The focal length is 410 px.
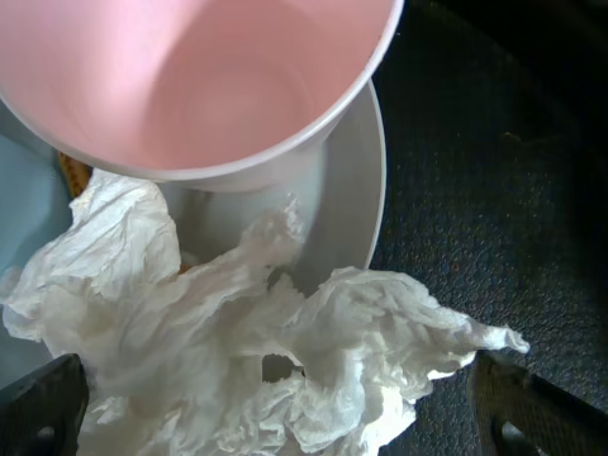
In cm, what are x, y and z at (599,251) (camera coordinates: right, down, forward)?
(10.3, 0.8, 14.9)

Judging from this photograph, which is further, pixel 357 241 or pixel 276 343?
pixel 357 241

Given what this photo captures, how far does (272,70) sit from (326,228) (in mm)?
58

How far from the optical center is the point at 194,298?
104 mm

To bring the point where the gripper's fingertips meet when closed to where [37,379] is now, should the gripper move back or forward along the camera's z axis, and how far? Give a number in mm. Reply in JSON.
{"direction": "back", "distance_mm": 19}

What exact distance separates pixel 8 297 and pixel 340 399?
92 millimetres

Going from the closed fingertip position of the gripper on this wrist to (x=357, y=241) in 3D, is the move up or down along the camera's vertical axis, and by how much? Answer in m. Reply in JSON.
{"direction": "up", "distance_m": 0.030}

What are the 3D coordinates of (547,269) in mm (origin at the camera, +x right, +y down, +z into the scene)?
(86, 15, 149)

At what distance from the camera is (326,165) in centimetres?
14.9

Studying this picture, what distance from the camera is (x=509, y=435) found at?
0.276 ft

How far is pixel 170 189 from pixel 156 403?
8.0 cm

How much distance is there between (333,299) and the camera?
9.4cm

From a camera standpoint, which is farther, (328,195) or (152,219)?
(328,195)

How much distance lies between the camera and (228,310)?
0.346 feet

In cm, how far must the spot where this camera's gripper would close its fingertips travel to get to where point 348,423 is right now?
1.9

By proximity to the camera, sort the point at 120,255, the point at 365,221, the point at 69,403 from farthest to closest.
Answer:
1. the point at 365,221
2. the point at 120,255
3. the point at 69,403

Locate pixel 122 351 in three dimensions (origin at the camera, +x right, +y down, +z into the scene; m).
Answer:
(-0.044, 0.030, 0.097)

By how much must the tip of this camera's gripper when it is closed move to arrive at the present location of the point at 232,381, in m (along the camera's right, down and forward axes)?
(-0.011, 0.003, 0.004)

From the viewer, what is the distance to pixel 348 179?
0.473 ft

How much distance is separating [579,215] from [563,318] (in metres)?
0.037

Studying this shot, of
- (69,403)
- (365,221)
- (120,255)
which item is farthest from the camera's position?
(365,221)

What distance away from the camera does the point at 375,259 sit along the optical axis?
5.99 inches

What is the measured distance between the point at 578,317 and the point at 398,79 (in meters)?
0.106

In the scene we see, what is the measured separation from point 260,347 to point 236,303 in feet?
0.045

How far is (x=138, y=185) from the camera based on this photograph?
113 millimetres

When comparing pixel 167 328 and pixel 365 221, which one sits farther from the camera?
pixel 365 221

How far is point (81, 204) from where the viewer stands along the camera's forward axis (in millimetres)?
108
